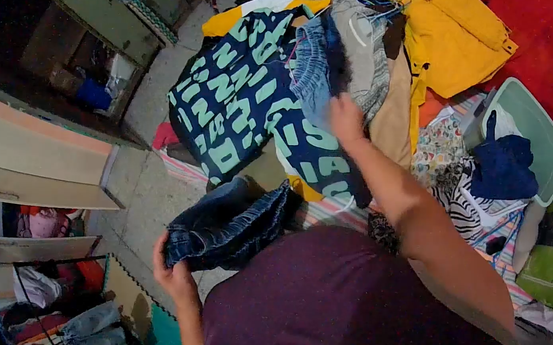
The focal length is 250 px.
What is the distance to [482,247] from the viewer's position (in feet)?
2.122

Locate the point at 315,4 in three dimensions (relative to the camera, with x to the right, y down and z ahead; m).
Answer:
(0.095, -0.521, 0.625)

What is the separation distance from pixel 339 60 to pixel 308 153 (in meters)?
0.268

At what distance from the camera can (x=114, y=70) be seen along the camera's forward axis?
150.2cm

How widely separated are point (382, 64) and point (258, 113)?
1.225 feet

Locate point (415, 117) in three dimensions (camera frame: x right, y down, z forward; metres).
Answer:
(0.416, -0.165, 0.641)

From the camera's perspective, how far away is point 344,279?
28.8 centimetres

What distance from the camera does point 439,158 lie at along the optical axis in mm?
676

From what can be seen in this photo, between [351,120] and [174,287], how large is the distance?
45.2 centimetres

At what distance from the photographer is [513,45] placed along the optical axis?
415 millimetres

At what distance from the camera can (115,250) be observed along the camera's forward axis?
5.151 feet

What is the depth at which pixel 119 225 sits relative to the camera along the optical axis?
1.631 m

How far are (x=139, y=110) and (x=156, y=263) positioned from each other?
6.477 ft

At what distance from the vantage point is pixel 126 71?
5.374 ft

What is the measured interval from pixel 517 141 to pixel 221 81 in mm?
1157

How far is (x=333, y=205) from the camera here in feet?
2.599

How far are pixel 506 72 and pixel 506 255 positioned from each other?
2.428 ft

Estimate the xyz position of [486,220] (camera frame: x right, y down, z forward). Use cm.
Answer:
(73.5, 19.4, 62.5)
